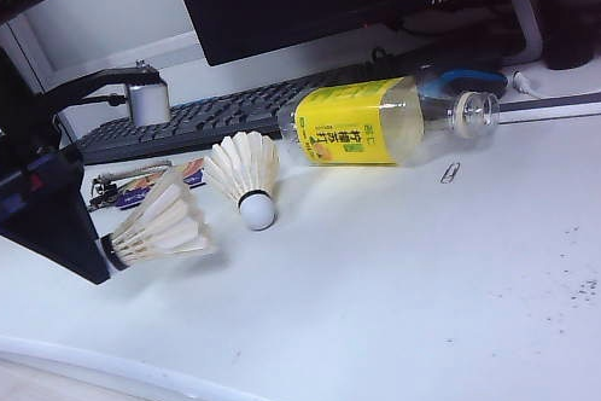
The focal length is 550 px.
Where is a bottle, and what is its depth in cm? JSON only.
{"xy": [381, 121], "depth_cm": 40.3}
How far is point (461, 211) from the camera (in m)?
0.343
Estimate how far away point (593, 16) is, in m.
0.476
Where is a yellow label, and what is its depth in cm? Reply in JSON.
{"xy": [339, 116], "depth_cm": 42.6}
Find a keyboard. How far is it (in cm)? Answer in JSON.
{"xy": [199, 122], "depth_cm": 63.9}
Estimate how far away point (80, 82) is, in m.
0.302
